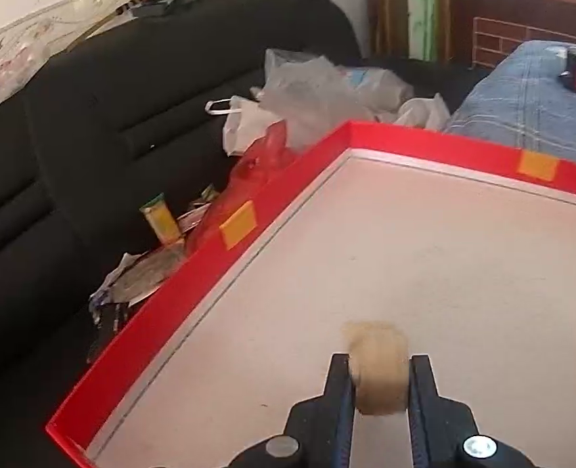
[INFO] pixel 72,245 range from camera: 76.5cm
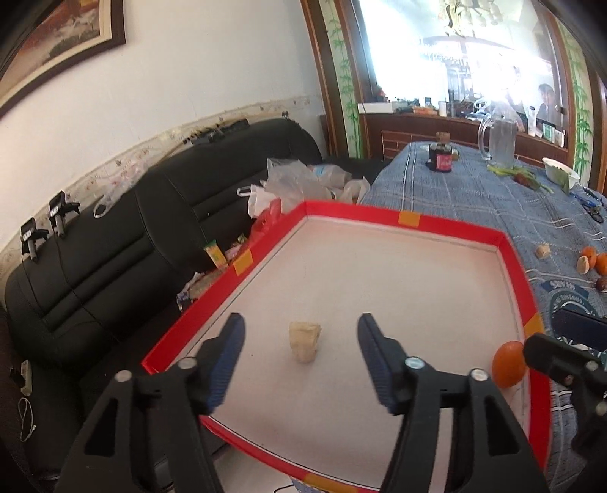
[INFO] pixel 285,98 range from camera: 129.6cm
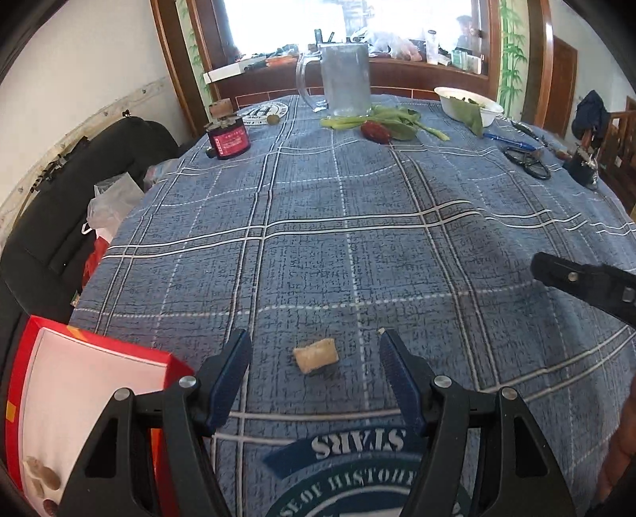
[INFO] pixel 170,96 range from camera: 103.3cm
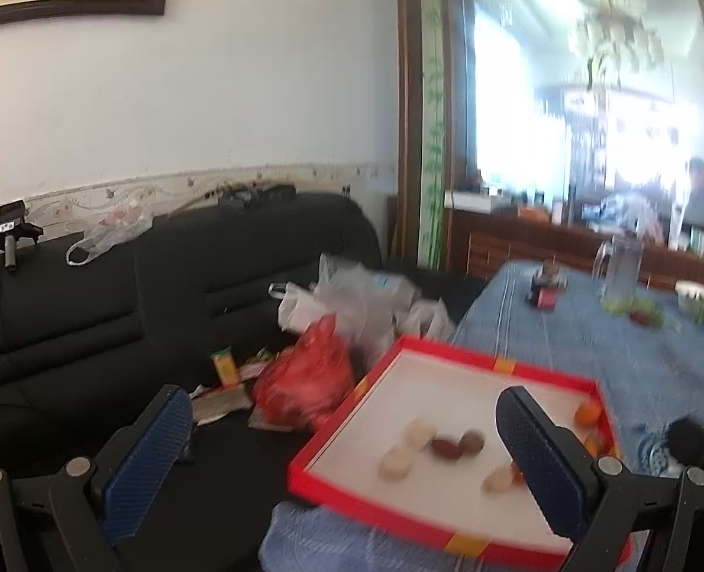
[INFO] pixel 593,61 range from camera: 102.1cm
